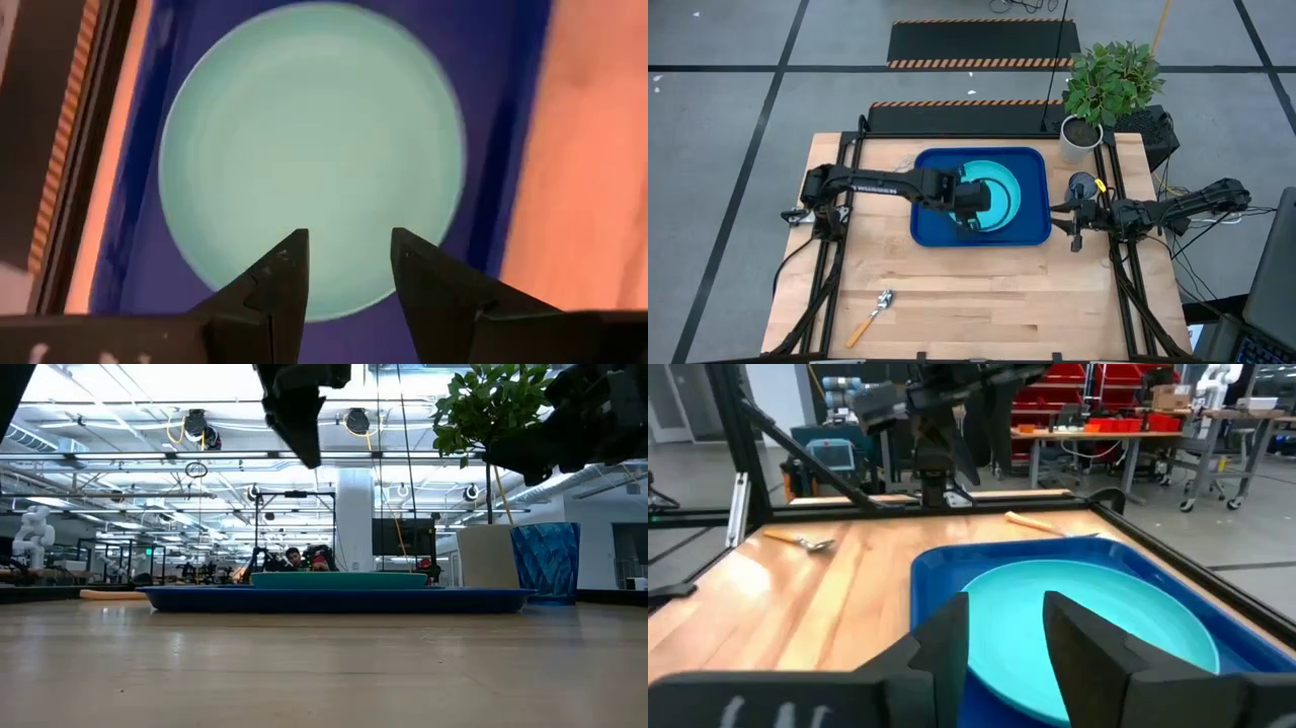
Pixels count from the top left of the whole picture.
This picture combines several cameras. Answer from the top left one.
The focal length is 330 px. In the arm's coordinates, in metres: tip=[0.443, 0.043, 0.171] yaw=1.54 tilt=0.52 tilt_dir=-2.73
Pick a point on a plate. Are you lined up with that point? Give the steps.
Plate: at (315, 132)
Where the gripper would land: (388, 231)
Offset right in the image ≈ -0.060 m
Offset up in the image ≈ 0.087 m
Image right, in the arm's axes = (cos(yaw), sin(yaw)) = (cos(1.54), sin(1.54)) = (0.031, 1.000)
Image up, in the arm's axes = (-sin(yaw), cos(yaw)) = (-1.000, 0.031)
Move = offset right × image right + offset up × image up = -0.060 × (0.031, 1.000) + 0.087 × (-1.000, 0.031) = (-0.089, -0.057) m
Goal = tip + move = (0.443, 0.043) + (-0.089, -0.057) = (0.354, -0.014) m
Distance to move = √((-0.089)² + (-0.057)²) = 0.106 m
Lined up (within 0.02 m)? 0.106 ≥ 0.02, so no
